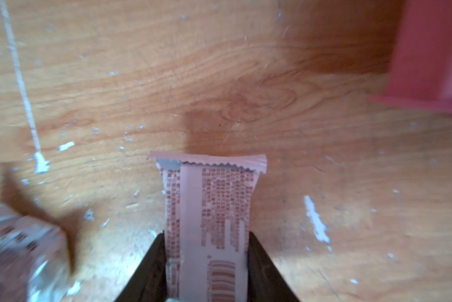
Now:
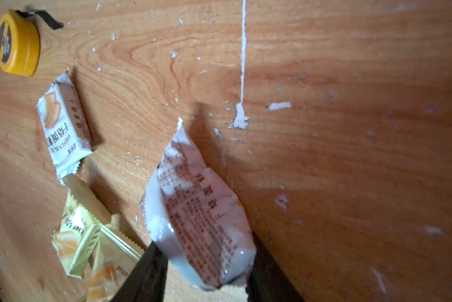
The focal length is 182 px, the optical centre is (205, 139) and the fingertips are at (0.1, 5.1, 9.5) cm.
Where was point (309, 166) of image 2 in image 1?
[97, 182]
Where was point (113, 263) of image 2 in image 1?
out of view
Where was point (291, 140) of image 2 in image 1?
[81, 168]
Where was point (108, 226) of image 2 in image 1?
out of view
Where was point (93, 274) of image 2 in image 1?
out of view
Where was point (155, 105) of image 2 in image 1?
out of view
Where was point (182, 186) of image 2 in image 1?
out of view
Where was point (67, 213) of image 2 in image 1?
out of view
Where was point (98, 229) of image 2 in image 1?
out of view
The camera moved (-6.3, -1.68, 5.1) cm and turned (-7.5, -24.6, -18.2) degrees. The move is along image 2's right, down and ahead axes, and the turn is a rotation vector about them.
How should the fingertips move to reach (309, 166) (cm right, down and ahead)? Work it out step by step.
Same point in image 1: (97, 182)
Lens distortion: small
Without the rotation = (97, 182) rotated by (7.5, 24.6, 18.2) degrees = (182, 134)
Disparity in x = 182 − 309 = -127 px
Pixels from centre = 182 − 205 = -23 px
Depth = (focal length × move right − pixels from centre × move ahead) / disparity = (182 × (-6.3) − (-23) × 5.1) / (-127) = (-1146.6 − (-117.3)) / (-127) = -1029.3 / (-127) = 8.1 cm
Right of the camera = (x − centre x) × depth / focal length = (309 − 205) × 8.1 / 182 = 4.6 cm
Down from the camera = (y − centre y) × depth / focal length = (166 − 139) × 8.1 / 182 = 1.2 cm
From the fingertips = (right, down, depth) − fingertips = (4.6, 1.2, 8.1) − (0.1, 5.1, 9.5) = (4.5, -3.9, -1.4) cm
Is that point where the fingertips would close? no
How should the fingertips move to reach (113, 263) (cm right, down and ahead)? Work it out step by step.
Same point in image 1: out of view, so can't triangulate
Depth by eye ≈ 12.4 cm
Right of the camera ≈ -6.3 cm
Down from the camera ≈ 7.8 cm
From the fingertips = (right, down, depth) − fingertips = (-6.3, 7.8, 12.4) − (0.1, 5.1, 9.5) = (-6.4, 2.7, 2.9) cm
Is that point where the fingertips would close? no
